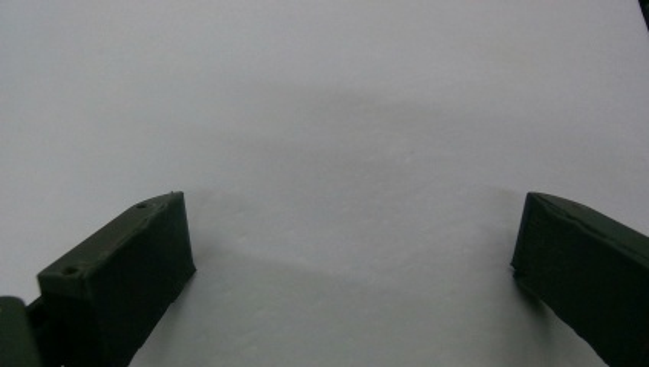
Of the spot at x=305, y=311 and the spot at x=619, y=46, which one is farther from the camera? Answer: The spot at x=619, y=46.
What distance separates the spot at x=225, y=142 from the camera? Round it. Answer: 0.13 m.
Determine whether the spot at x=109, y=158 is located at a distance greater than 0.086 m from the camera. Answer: Yes.
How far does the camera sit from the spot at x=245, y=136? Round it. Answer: 0.13 m.
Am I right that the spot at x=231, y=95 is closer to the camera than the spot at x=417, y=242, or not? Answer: No.
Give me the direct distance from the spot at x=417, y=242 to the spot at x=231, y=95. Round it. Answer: 0.09 m.
